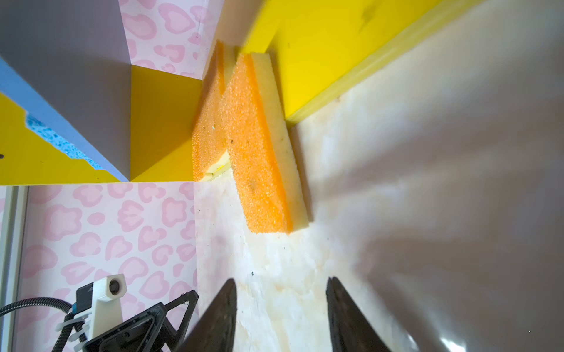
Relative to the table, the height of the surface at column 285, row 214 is 20 mm.
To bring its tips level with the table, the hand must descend 39 mm.
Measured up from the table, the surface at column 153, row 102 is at 98 mm.
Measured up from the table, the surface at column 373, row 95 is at 0 mm.
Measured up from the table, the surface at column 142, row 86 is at 115 mm.
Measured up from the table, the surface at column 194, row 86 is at 25 mm.
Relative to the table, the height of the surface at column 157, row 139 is 92 mm.
